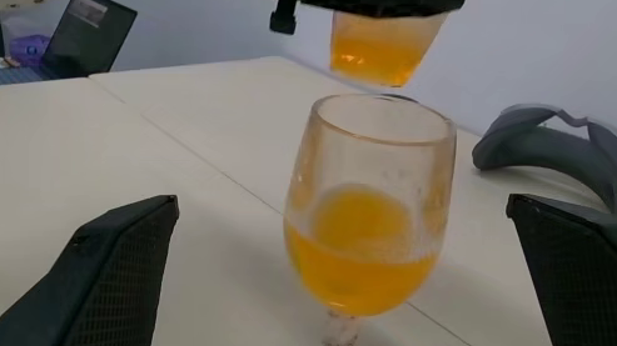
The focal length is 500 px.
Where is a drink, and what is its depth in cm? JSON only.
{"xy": [357, 256], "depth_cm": 19.1}
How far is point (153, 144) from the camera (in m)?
0.551
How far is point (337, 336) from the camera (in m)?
0.246
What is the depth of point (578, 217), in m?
0.079
